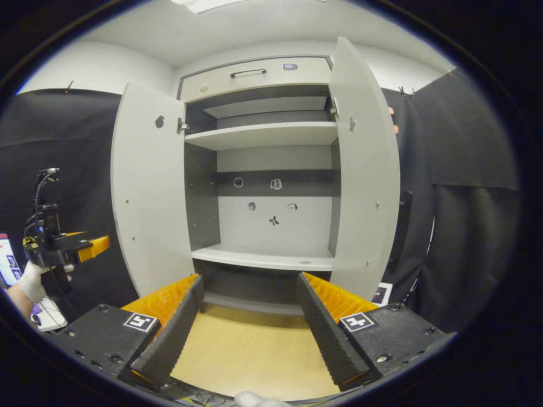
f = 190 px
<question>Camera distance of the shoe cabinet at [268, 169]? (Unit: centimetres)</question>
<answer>78.9 centimetres</answer>
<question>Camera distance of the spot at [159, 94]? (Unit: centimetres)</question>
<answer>36.3 centimetres</answer>
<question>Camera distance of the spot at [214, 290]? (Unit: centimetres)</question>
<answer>70.6 centimetres</answer>
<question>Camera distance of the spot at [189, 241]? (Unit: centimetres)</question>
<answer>60.2 centimetres</answer>
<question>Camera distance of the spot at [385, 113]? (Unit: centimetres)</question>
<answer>17.4 centimetres</answer>
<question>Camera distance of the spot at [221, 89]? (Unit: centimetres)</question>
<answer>44.8 centimetres</answer>
